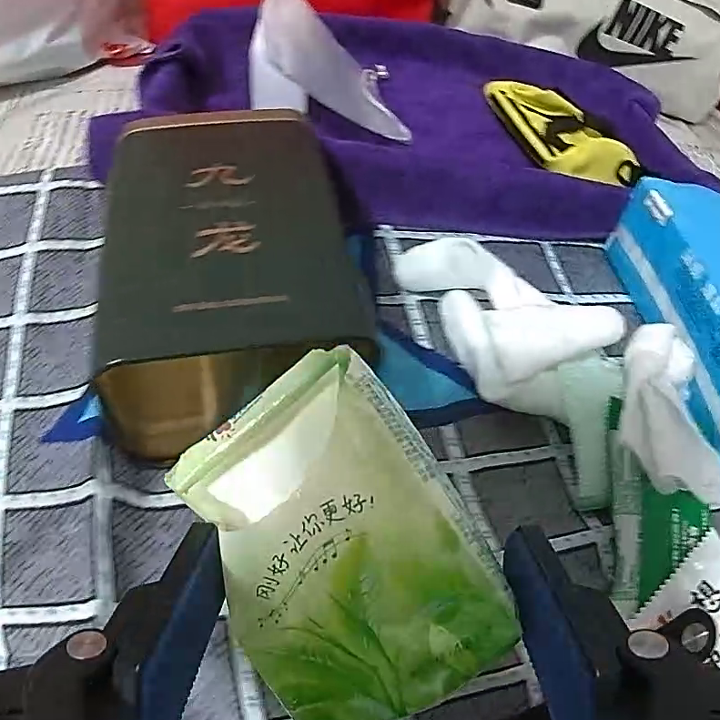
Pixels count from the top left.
Operator: Measure the width of the green-and-white tissue pack at (367, 592) from the image.
Robot: 5.3 centimetres
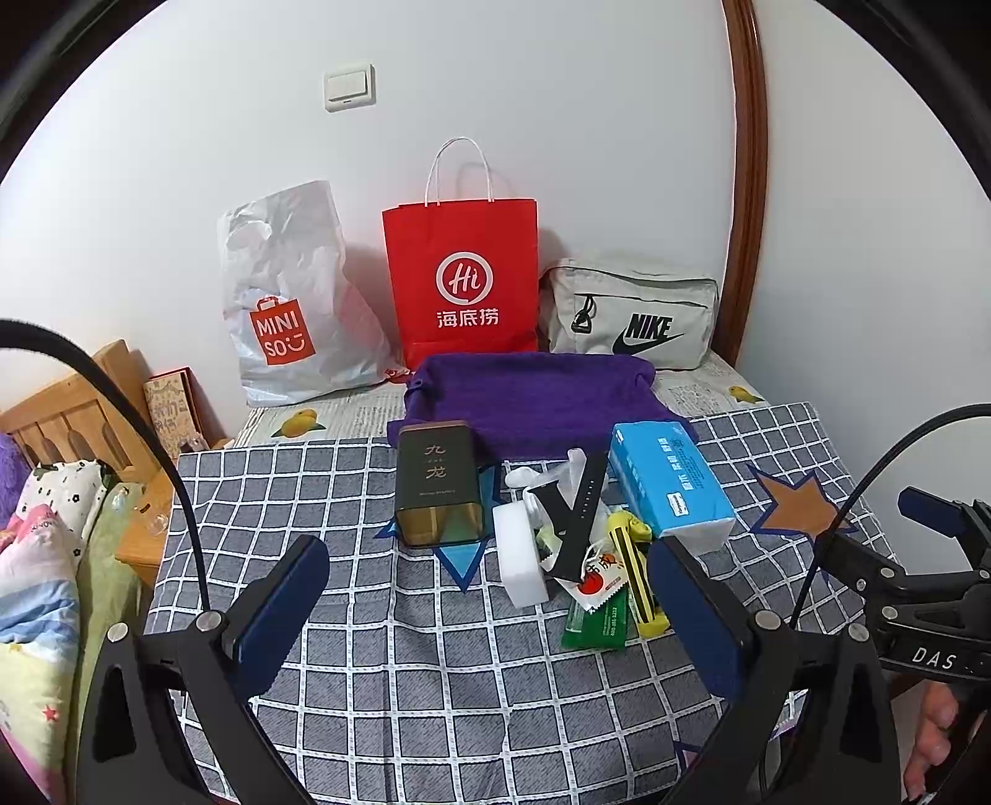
Operator: Measure the width of the white sponge block at (521, 574) from the image.
Robot: 3.0 centimetres
